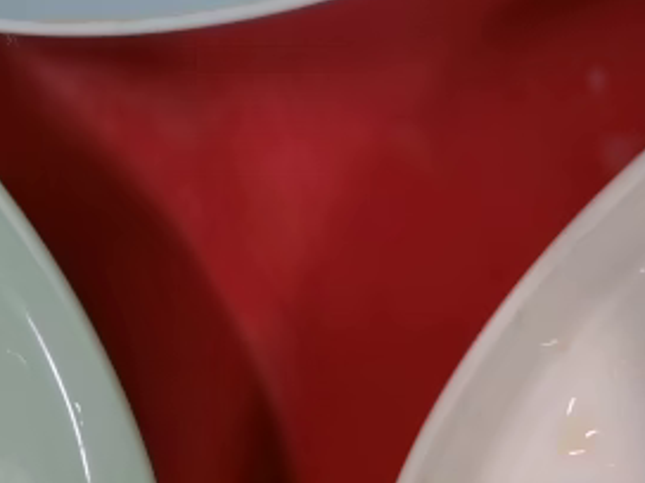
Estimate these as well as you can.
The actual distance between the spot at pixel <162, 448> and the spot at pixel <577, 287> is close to 5.8 cm.
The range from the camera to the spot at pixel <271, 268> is 10.2 cm.
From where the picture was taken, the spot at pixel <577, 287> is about 10.0 cm away.
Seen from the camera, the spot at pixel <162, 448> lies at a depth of 10.5 cm.
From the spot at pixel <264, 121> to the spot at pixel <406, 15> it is 2.1 cm.
